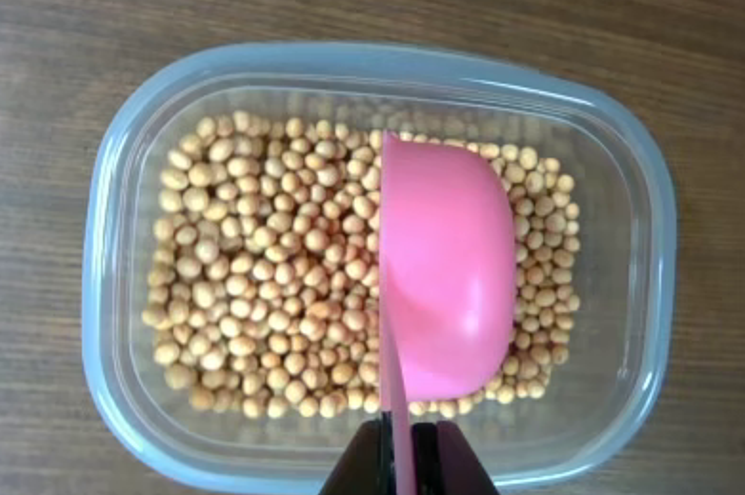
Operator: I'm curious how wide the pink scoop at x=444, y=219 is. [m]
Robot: About 0.032 metres across.
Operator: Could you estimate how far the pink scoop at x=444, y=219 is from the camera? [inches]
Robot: About 5.6 inches from the camera.
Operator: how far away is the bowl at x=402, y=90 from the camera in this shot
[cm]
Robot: Around 16.9 centimetres.
